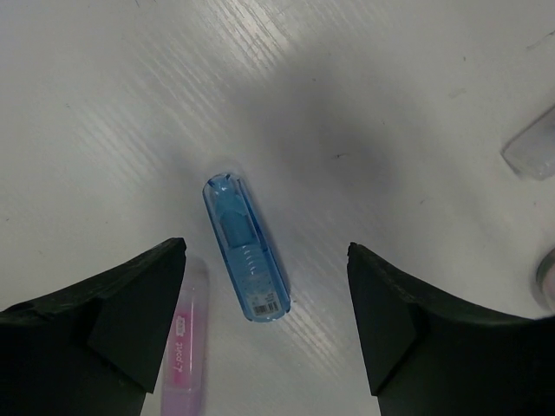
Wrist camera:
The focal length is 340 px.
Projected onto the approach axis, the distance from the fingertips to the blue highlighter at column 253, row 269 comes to 6 millimetres.
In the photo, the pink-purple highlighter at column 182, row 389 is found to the left of the gripper.
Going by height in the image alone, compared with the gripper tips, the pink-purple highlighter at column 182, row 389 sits lower.
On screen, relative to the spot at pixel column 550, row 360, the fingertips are higher.
